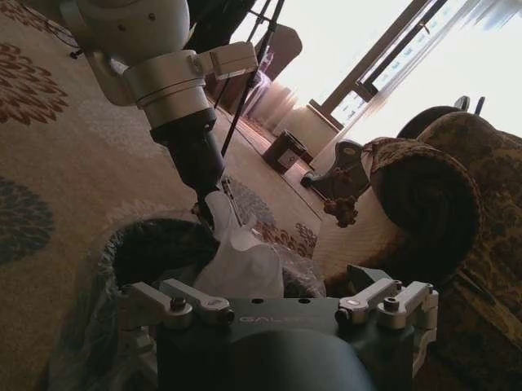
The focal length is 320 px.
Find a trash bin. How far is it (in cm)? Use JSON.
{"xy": [285, 150], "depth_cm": 230.6}
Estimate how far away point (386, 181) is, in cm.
83.1
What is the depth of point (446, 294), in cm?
83.1
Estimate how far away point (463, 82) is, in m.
2.89
